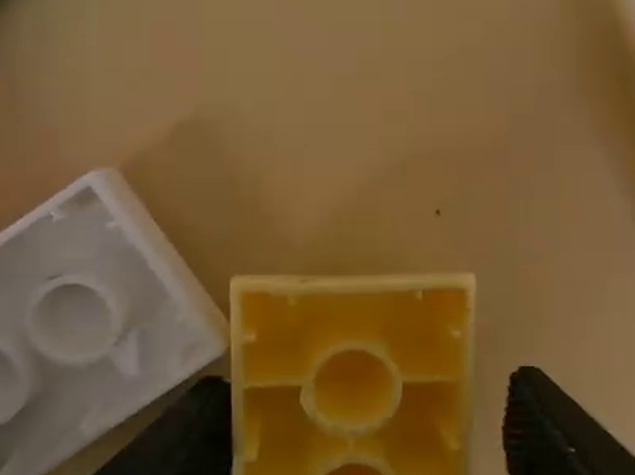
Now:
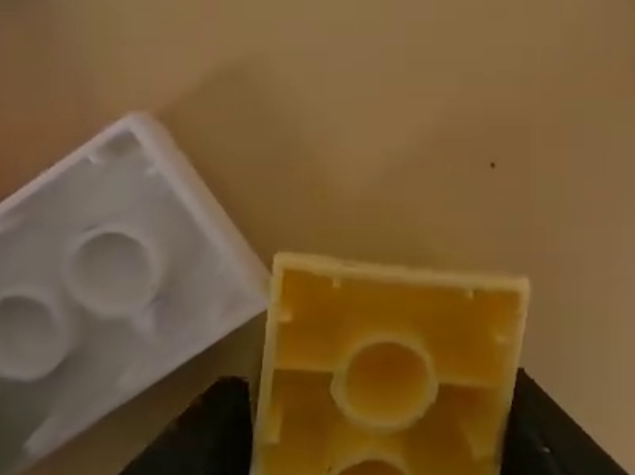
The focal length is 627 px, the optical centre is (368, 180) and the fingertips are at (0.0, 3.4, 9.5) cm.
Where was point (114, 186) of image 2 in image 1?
[75, 239]
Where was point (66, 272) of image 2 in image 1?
[28, 322]
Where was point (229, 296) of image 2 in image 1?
[188, 343]
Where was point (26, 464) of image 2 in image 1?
out of view
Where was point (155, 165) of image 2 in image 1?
[115, 219]
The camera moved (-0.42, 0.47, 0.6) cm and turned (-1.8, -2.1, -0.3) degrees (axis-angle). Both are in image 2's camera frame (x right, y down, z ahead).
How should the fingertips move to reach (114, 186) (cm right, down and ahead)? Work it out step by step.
Same point in image 1: (75, 239)
Lens distortion: small
With the camera's turn undone = (75, 239) rotated by (1.8, 2.1, 0.3) degrees = (103, 217)
Parallax in y = 217 - 186 = 31 px
Pixels from centre = 217 - 180 = 37 px
Depth = (focal length * move down - pixels from centre * move ahead) / parallax = (627 * 0.47 - 37 * 0.6) / 31 = (294.69 - 22.2) / 31 = 272.49 / 31 = 8.8 cm
Right of the camera = (x - centre x) * depth / focal length = (114 - 368) * 8.8 / 627 = -3.6 cm
Down from the camera = (y - centre y) * depth / focal length = (186 - 180) * 8.8 / 627 = 0.1 cm
From the fingertips = (right, down, depth) - fingertips = (-3.6, 0.1, 8.8) - (0.0, 3.4, 9.5) = (-3.6, -3.3, -0.7) cm
Between the fingers? no
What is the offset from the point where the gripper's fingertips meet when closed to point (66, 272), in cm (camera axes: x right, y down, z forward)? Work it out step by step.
Same point in image 1: (28, 322)
Lens distortion: small
With the camera's turn undone = (28, 322) rotated by (1.8, 2.1, 0.3) degrees = (59, 297)
Parallax in y = 297 - 272 = 25 px
Pixels from centre = 297 - 180 = 117 px
Depth = (focal length * move down - pixels from centre * move ahead) / parallax = (627 * 0.47 - 117 * 0.6) / 25 = (294.69 - 70.2) / 25 = 224.49 / 25 = 9.0 cm
Right of the camera = (x - centre x) * depth / focal length = (66 - 368) * 9.0 / 627 = -4.3 cm
Down from the camera = (y - centre y) * depth / focal length = (272 - 180) * 9.0 / 627 = 1.3 cm
From the fingertips = (right, down, depth) - fingertips = (-4.3, 1.3, 9.0) - (0.0, 3.4, 9.5) = (-4.3, -2.1, -0.5) cm
Between the fingers? no
